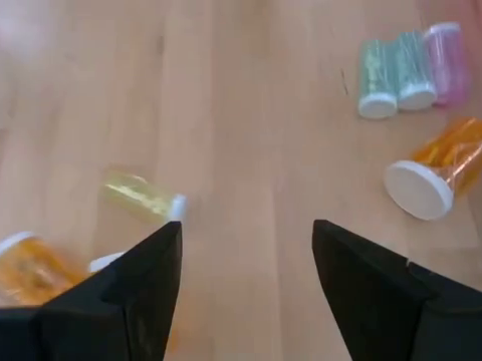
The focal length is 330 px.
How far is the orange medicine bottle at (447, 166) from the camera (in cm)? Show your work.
Physical span ≈ 3.8 cm
Endpoints: (425, 144), (468, 187)
Span in pixels = √((468 − 425)² + (187 − 144)²) = 61 px
Depth = focal length × physical span ÷ span in pixels = 330 × 3.8 ÷ 61 = 20.6 cm
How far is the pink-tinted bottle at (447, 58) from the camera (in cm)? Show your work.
Physical span ≈ 6.8 cm
Endpoints: (441, 23), (455, 104)
Span in pixels = √((455 − 441)² + (104 − 23)²) = 82 px
Depth = focal length × physical span ÷ span in pixels = 330 × 6.8 ÷ 82 = 27.4 cm
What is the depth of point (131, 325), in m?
0.062
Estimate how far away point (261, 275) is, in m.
0.234
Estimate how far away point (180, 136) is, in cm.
27.6
